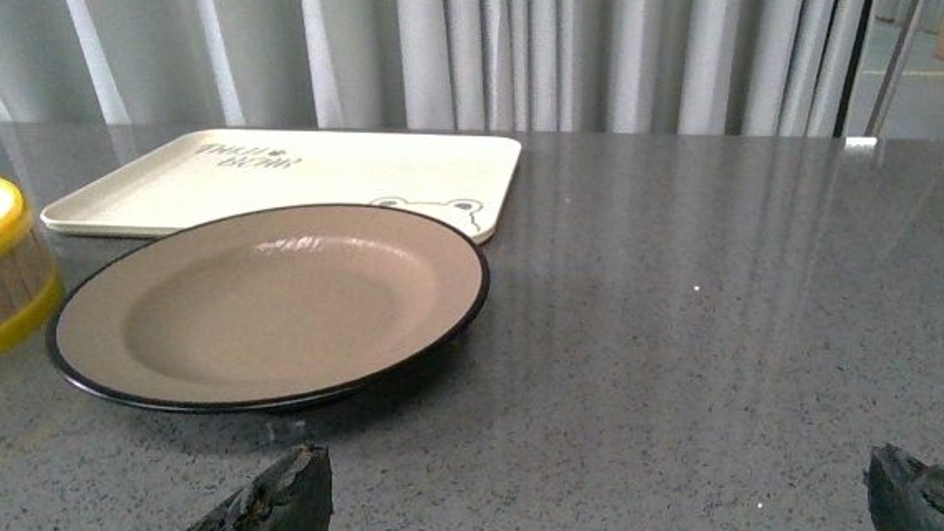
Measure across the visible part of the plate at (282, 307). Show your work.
Actual span ≈ 21.4 cm
Opposite edges: (48, 347), (488, 274)
Span in the image = sqrt((488 - 48)^2 + (347 - 274)^2) = 446 px
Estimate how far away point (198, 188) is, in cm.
62.1
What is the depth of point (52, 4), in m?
0.781
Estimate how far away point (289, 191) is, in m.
0.614
